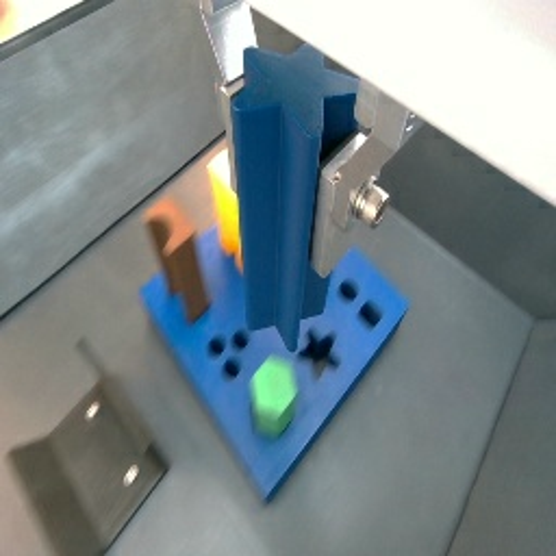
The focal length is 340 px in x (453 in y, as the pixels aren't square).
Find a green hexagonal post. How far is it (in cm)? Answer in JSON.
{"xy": [272, 387], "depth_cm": 30.1}
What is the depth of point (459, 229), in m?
0.463
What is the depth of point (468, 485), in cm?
36.0
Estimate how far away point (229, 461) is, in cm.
36.9
